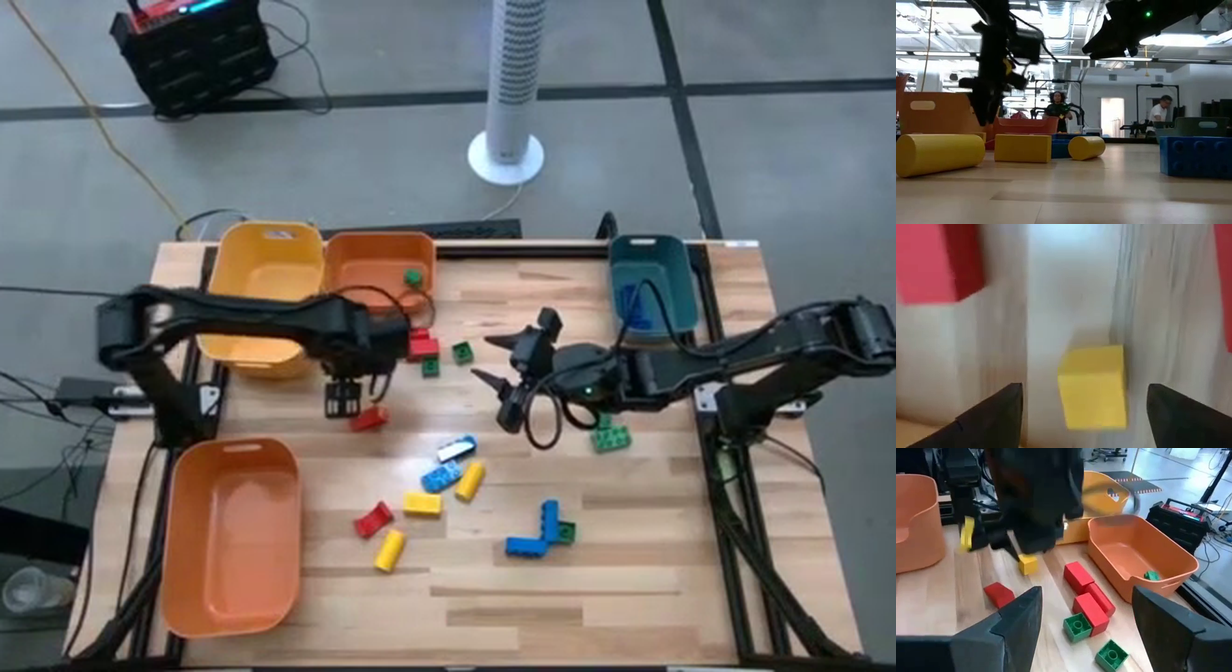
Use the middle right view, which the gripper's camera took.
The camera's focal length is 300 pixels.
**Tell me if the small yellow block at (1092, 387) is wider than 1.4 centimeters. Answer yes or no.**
Yes.

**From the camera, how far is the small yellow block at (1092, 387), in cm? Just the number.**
13.4

